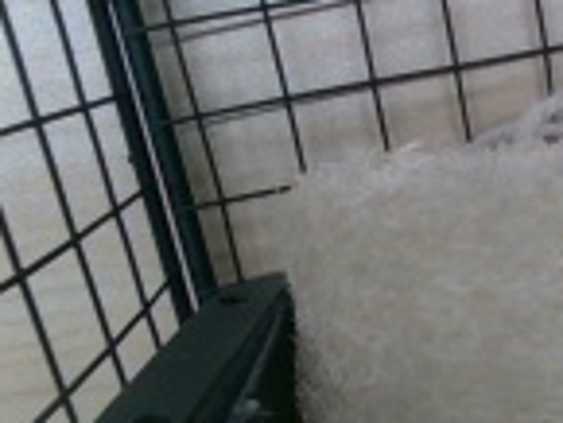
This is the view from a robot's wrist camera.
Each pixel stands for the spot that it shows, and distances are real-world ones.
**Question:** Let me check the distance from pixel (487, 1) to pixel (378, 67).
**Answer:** 19 millimetres

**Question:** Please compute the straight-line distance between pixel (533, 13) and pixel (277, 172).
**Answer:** 46 millimetres

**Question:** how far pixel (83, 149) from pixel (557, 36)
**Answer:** 74 millimetres

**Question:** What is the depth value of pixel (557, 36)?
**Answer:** 125 millimetres

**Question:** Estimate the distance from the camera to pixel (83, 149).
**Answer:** 139 millimetres

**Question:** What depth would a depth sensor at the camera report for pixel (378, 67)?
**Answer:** 130 millimetres

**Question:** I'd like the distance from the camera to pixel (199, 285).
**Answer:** 137 millimetres

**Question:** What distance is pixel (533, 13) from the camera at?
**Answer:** 125 millimetres

